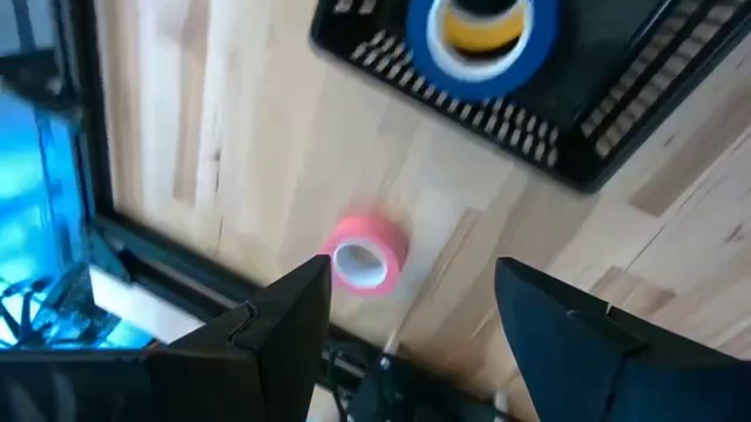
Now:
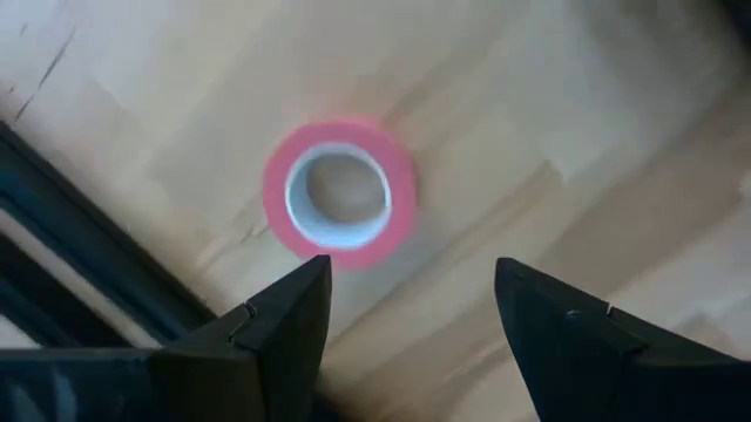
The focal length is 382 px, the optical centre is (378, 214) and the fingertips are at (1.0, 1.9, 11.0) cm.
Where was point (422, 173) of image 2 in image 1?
[405, 230]
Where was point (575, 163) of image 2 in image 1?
[485, 203]
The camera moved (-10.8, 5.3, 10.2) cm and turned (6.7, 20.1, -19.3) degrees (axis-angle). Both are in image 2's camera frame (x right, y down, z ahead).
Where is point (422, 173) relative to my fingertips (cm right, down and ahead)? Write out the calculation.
In image 1: (405, 230)
Lens distortion: small
Corrected for the turn = (405, 230) rotated by (-6.7, -20.1, 19.3) degrees = (255, 261)
Disparity in x = 255 - 422 = -167 px
Pixels from centre = 255 - 378 = -123 px
Depth = (focal length · move right - pixels from centre · move ahead) / disparity = (382 · (-10.8) - (-123) · 10.2) / (-167) = (-4125.6 - (-1254.6)) / (-167) = -2871 / (-167) = 17.2 cm
Right of the camera = (x - centre x) · depth / focal length = (422 - 378) · 17.2 / 382 = 2.0 cm
Down from the camera = (y - centre y) · depth / focal length = (173 - 214) · 17.2 / 382 = -1.8 cm
Offset = (right, down, depth) - fingertips = (2.0, -1.8, 17.2) - (1.0, 1.9, 11.0) = (1.0, -3.7, 6.2) cm
Between the fingers? no
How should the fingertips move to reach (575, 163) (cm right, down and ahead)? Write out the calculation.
In image 1: (485, 203)
Lens distortion: small
Corrected for the turn = (485, 203) rotated by (-6.7, -20.1, 19.3) degrees = (341, 260)
Disparity in x = 341 - 575 = -234 px
Pixels from centre = 341 - 378 = -37 px
Depth = (focal length · move right - pixels from centre · move ahead) / disparity = (382 · (-10.8) - (-37) · 10.2) / (-234) = (-4125.6 - (-377.4)) / (-234) = -3748.2 / (-234) = 16.0 cm
Right of the camera = (x - centre x) · depth / focal length = (575 - 378) · 16.0 / 382 = 8.3 cm
Down from the camera = (y - centre y) · depth / focal length = (163 - 214) · 16.0 / 382 = -2.1 cm
Offset = (right, down, depth) - fingertips = (8.3, -2.1, 16.0) - (1.0, 1.9, 11.0) = (7.3, -4.0, 5.0) cm
Between the fingers? no
